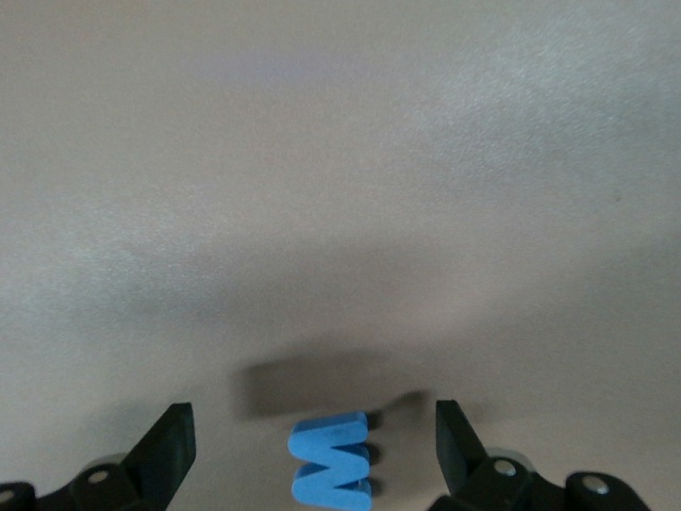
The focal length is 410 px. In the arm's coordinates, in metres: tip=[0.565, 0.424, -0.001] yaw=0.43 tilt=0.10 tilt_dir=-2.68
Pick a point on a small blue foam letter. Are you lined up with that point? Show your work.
Small blue foam letter: at (332, 481)
Spot straight below the gripper: (315, 406)
Gap right in the picture ≈ 0.007 m
Gap up in the picture ≈ -0.028 m
Picture right, in the arm's axes = (cos(yaw), sin(yaw)) = (cos(0.43), sin(0.43)) = (0.909, 0.417)
Picture up, in the arm's axes = (-sin(yaw), cos(yaw)) = (-0.417, 0.909)
Move = gap right · picture right + gap up · picture up = 0.007 · (0.909, 0.417) + (-0.028) · (-0.417, 0.909) = (0.018, -0.023) m
New position = tip + move = (0.565, 0.424) + (0.018, -0.023) = (0.583, 0.401) m
Length of the move = √(0.018² + (-0.023)²) = 0.029 m
Lined up (within 0.02 m)? 0.029 ≥ 0.02, so no
